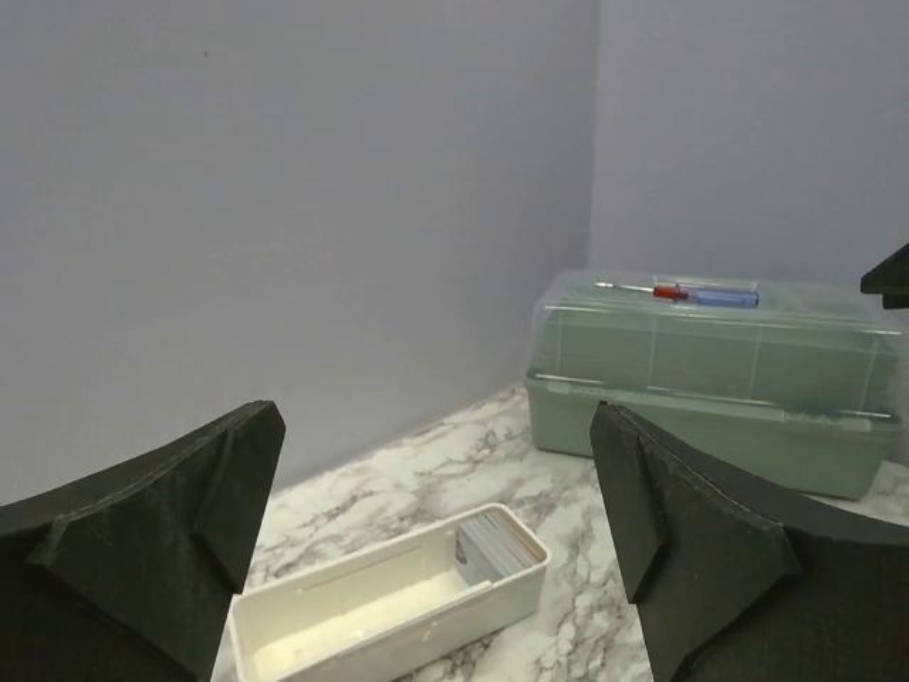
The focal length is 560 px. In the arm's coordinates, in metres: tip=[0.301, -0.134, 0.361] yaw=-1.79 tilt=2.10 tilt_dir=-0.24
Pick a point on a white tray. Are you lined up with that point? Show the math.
White tray: at (374, 614)
Spot straight below the gripper: below the image
Gap right in the image ≈ -0.083 m
Gap up in the image ≈ 0.263 m
Image right, in the arm's axes = (cos(yaw), sin(yaw)) = (cos(-1.79), sin(-1.79)) = (-0.217, -0.976)
Image up, in the arm's axes = (-sin(yaw), cos(yaw)) = (0.976, -0.217)
Move = gap right × image right + gap up × image up = -0.083 × (-0.217, -0.976) + 0.263 × (0.976, -0.217) = (0.275, 0.024) m
Target = tip + move = (0.301, -0.134) + (0.275, 0.024) = (0.576, -0.110) m
Length of the move = √(0.275² + 0.024²) = 0.276 m
Lined up (within 0.02 m)? 0.276 ≥ 0.02, so no
